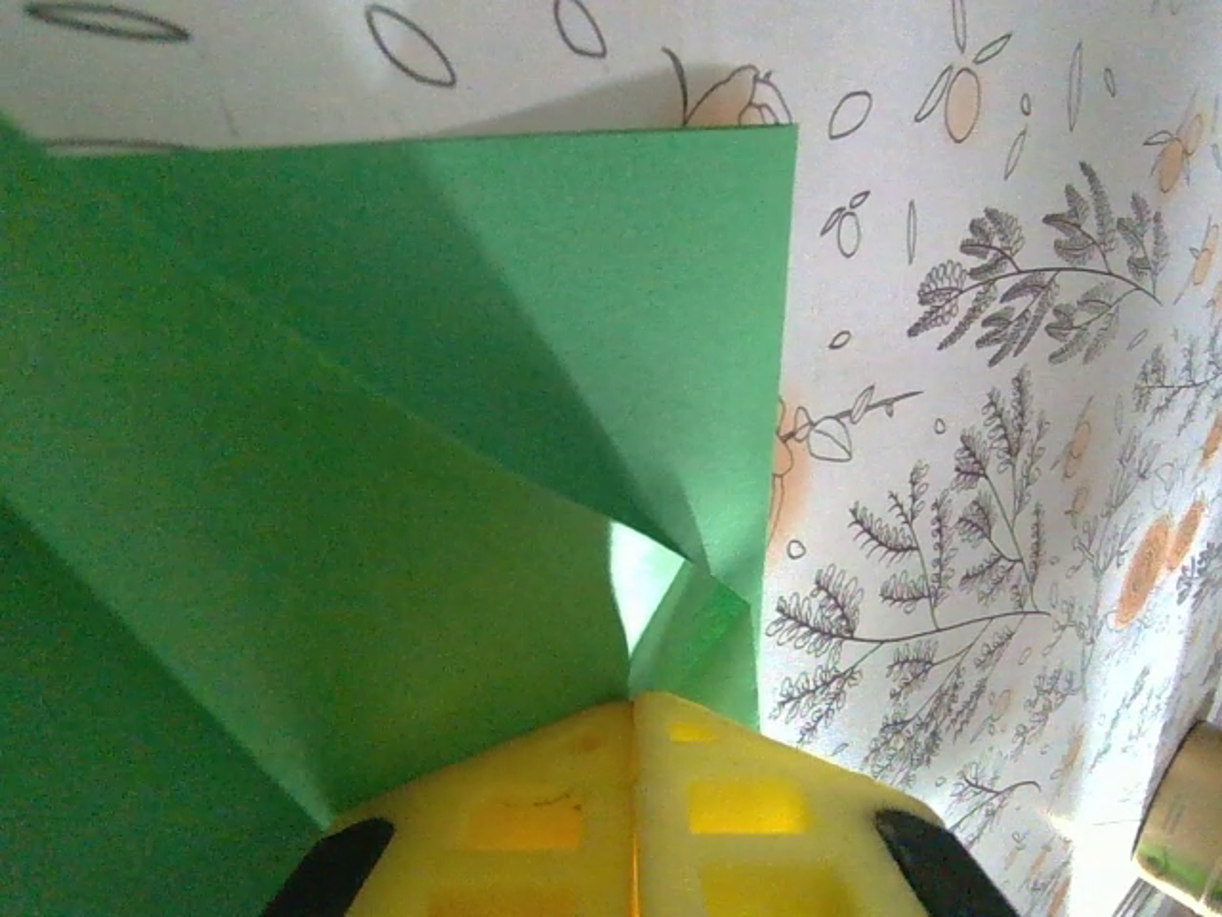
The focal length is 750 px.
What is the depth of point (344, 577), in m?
0.06
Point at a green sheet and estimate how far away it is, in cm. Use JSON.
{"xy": [346, 402], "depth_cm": 5.8}
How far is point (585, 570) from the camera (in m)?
0.08
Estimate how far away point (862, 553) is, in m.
0.12
